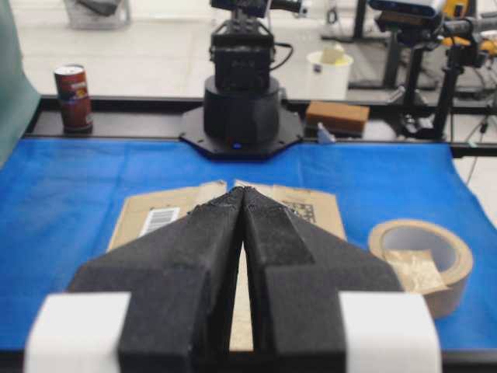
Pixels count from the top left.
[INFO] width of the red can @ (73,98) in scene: 49 millimeters.
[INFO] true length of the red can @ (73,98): 117 millimeters.
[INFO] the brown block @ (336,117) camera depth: 862 millimeters.
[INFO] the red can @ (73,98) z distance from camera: 843 millimeters.
